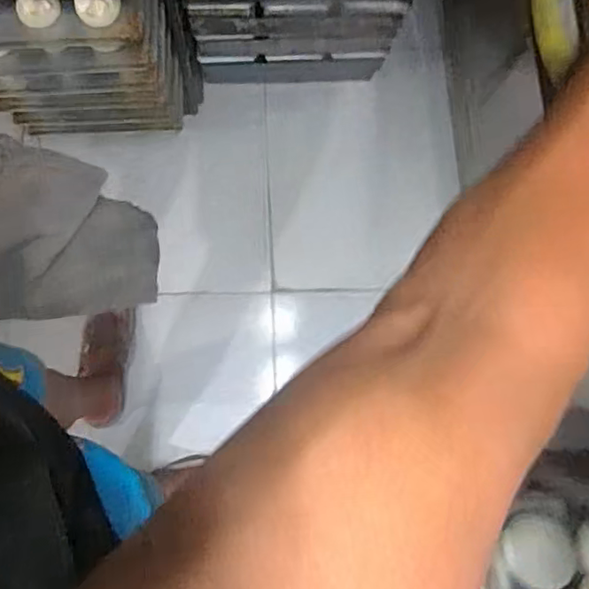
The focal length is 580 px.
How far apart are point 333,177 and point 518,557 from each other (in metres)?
0.800

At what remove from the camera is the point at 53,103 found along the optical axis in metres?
0.947

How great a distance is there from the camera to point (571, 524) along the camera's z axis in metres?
0.868

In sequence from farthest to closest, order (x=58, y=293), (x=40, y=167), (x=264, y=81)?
(x=264, y=81), (x=58, y=293), (x=40, y=167)

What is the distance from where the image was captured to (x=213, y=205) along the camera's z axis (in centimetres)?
138.7

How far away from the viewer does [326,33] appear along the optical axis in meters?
1.054

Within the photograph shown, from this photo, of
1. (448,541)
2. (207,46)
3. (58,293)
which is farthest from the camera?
(207,46)

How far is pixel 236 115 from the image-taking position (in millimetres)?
1351

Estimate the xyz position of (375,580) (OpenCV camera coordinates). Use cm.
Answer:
(1.7, 6.4, 15.1)

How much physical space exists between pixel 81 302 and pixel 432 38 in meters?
1.063

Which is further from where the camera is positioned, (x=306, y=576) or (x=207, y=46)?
(x=207, y=46)

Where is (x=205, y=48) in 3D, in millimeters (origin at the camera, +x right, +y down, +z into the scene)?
(-186, -511, 1099)

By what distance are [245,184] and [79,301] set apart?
0.871 m

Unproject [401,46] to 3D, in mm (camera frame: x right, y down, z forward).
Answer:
(246, -589, 1294)

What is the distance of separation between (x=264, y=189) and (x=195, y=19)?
1.562 feet

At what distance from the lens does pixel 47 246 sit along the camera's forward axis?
502 mm

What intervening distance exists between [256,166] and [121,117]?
16.14 inches

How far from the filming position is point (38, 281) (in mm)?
528

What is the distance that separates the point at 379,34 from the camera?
106.4cm

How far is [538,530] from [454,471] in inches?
31.76

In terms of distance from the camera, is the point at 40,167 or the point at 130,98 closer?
the point at 40,167

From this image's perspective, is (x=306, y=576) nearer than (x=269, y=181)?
Yes

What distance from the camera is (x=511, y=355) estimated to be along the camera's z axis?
0.208 meters
